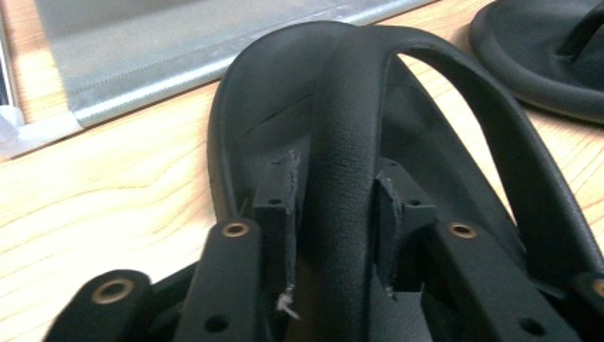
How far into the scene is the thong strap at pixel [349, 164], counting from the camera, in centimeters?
Approx. 8.7 centimeters

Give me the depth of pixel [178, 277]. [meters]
Approx. 0.068 meters

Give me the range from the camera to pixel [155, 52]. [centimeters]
Approx. 19.2 centimeters

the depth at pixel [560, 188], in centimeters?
Approx. 12.0 centimeters

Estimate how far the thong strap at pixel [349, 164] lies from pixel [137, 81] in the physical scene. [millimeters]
Approx. 148 millimeters

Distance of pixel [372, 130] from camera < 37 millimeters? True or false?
False

